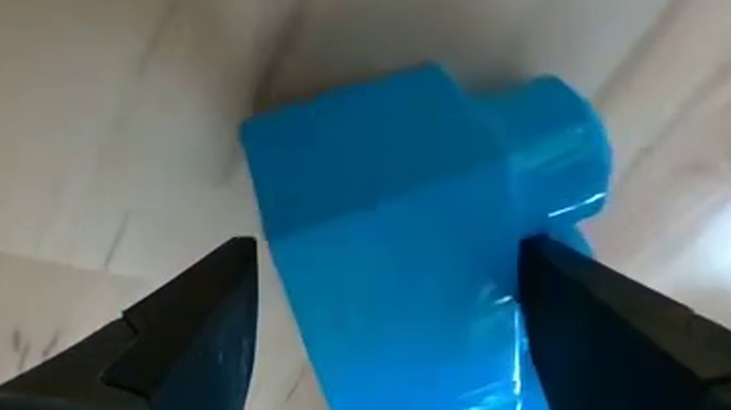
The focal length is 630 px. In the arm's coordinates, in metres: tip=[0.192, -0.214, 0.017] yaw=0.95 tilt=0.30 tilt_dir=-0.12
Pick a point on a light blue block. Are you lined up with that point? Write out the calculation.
Light blue block: at (422, 263)
Where the gripper would land: (388, 266)
Error right in the picture ≈ 0.003 m
Error up in the picture ≈ 0.007 m
Picture right, in the arm's axes = (cos(yaw), sin(yaw)) = (cos(0.95), sin(0.95)) = (0.582, 0.813)
Picture up, in the arm's axes = (-sin(yaw), cos(yaw)) = (-0.813, 0.582)
Move = error right · picture right + error up · picture up = 0.003 · (0.582, 0.813) + 0.007 · (-0.813, 0.582) = (-0.004, 0.007) m
Target = tip + move = (0.192, -0.214) + (-0.004, 0.007) = (0.188, -0.207) m
Distance to move = √((-0.004)² + 0.007²) = 0.008 m
Lined up (within 0.02 m)? 0.008 < 0.02, so yes
